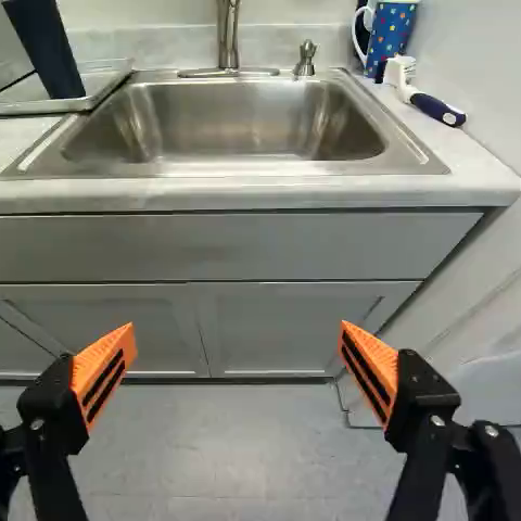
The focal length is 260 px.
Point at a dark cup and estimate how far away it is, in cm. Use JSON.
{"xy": [46, 49], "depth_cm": 41.3}
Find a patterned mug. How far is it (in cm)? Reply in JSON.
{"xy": [390, 36], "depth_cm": 51.7}
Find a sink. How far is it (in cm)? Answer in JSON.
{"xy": [236, 122], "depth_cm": 64.1}
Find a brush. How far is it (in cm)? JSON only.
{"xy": [436, 106], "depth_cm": 42.6}
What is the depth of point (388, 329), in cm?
61.5
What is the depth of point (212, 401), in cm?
84.0
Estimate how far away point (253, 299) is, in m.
0.482
